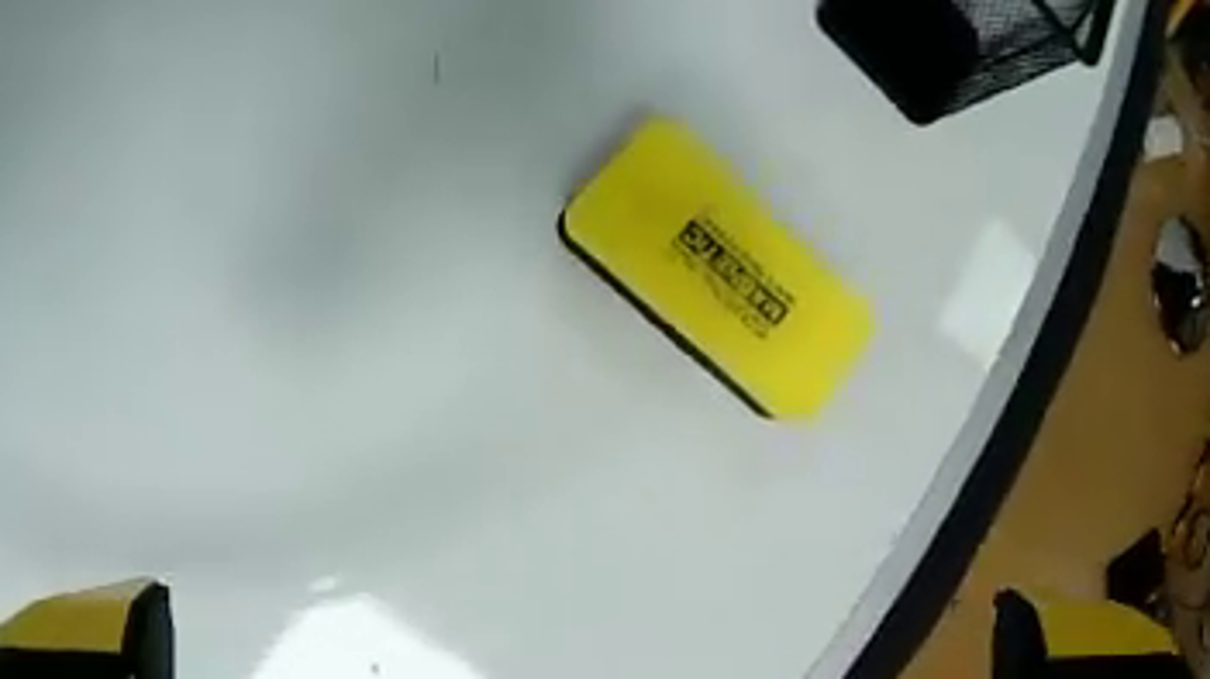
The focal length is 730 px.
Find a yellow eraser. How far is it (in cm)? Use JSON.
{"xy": [670, 225], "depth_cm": 22.8}
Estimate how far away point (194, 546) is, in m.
0.205
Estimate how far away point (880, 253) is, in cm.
27.8
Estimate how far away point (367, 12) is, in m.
0.238
